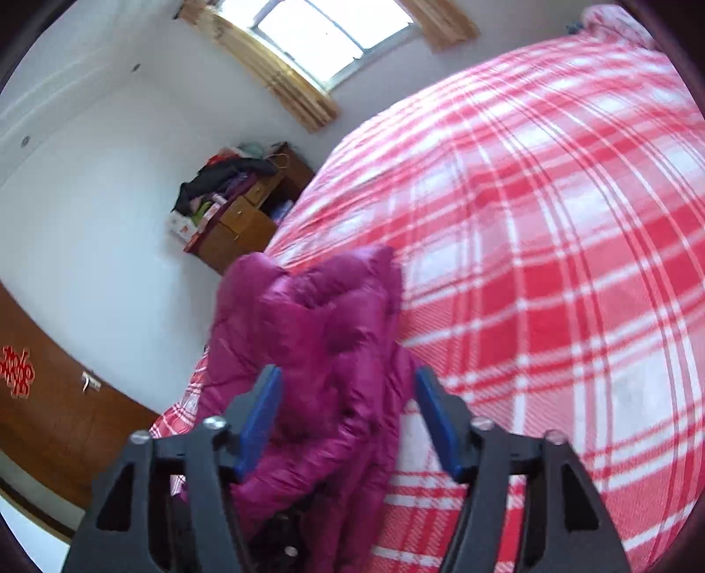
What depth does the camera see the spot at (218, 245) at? About 1.86 meters.
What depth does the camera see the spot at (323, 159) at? About 2.25 meters.
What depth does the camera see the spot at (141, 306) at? About 1.61 meters.
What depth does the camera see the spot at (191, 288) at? About 1.93 meters.
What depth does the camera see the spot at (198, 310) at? About 1.93 meters.
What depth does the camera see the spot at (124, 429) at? About 1.17 meters.
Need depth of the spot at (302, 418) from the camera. About 0.15 meters.
